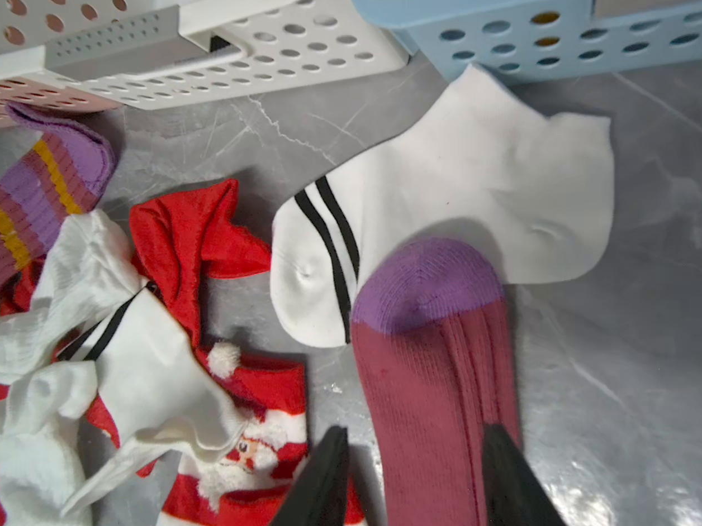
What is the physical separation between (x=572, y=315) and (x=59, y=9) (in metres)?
0.309

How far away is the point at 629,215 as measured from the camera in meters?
0.136

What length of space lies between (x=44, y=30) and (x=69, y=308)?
147mm

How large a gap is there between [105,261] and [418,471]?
0.218 m

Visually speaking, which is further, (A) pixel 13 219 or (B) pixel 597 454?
(A) pixel 13 219

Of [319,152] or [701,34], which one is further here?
[319,152]

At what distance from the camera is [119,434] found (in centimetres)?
26.7

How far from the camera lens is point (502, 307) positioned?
153 mm

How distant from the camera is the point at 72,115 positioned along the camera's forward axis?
313 mm

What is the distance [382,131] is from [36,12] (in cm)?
19.8

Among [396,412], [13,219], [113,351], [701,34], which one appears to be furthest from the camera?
[13,219]

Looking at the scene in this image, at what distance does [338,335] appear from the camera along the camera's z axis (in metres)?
0.199

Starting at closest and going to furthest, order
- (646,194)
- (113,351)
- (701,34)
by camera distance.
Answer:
1. (701,34)
2. (646,194)
3. (113,351)

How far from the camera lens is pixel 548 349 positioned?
0.153 meters

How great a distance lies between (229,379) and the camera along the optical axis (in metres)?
0.222

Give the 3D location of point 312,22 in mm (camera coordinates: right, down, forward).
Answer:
(-14, -87, 142)

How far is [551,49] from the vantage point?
120 millimetres

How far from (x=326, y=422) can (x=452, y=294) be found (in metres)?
0.096

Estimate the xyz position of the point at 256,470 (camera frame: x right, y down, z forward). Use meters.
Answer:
(-0.047, 0.101, 0.215)

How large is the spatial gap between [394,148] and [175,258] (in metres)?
0.143

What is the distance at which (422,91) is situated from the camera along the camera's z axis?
7.07 inches

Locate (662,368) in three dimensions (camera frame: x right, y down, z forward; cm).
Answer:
(12.1, 3.8, 13.3)

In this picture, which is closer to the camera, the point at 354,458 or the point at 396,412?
the point at 396,412
